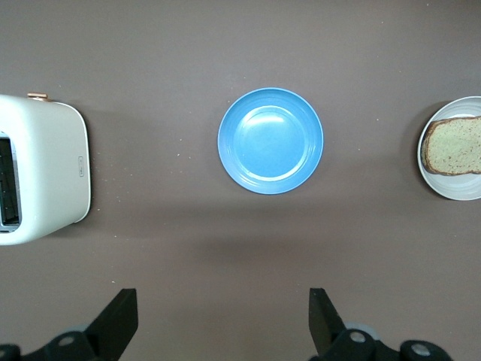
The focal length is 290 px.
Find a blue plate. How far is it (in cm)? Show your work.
Position in the image: (271, 137)
Edge pixels: (270, 88), (270, 193)
Apparent size = 193 - 88 = 105 px
Real size: about 20.0 cm
Distance from the camera = focal length * real size / apparent size = 290 * 20.0 / 105 = 55.2 cm
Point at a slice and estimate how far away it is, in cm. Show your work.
Position in the image: (452, 143)
Edge pixels: (450, 118), (450, 174)
Apparent size = 174 - 118 = 56 px
Real size: about 10.8 cm
Distance from the camera = focal length * real size / apparent size = 290 * 10.8 / 56 = 55.9 cm
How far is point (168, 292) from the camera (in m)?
0.620
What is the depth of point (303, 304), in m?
0.625
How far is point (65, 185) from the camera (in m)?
0.487
